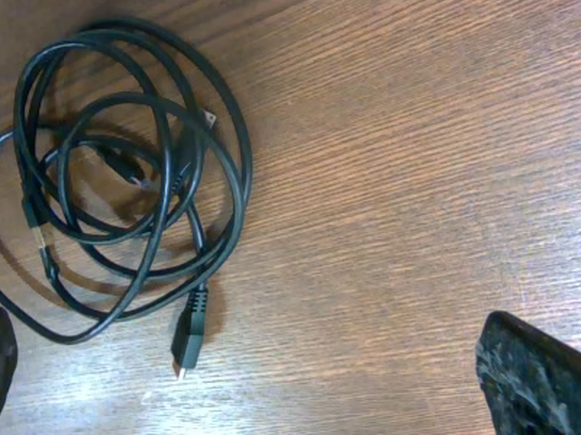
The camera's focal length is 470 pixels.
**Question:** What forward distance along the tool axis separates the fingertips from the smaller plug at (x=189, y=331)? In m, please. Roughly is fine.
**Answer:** About 0.13 m.

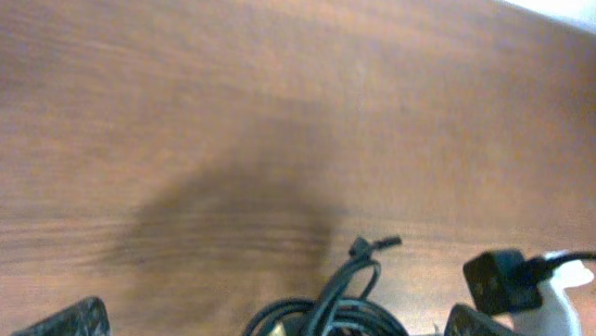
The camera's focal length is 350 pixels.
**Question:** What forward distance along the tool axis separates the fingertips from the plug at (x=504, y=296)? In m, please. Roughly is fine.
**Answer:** About 0.10 m.

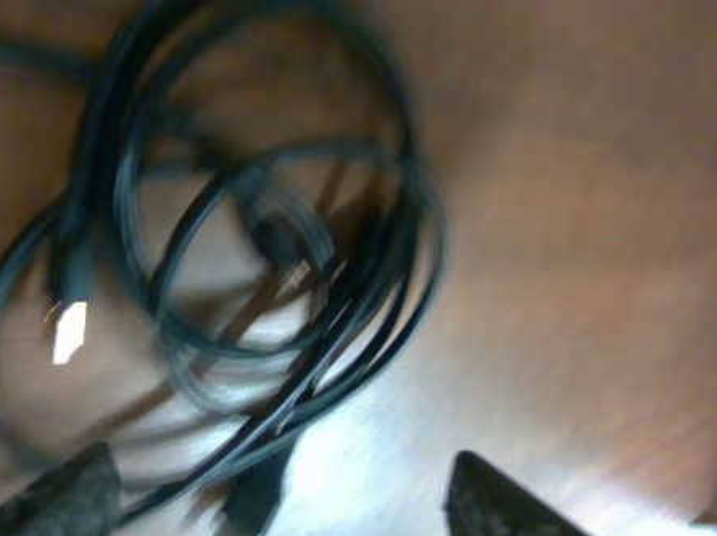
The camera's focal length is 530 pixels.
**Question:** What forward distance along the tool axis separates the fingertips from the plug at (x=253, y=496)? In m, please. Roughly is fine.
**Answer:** About 0.08 m.

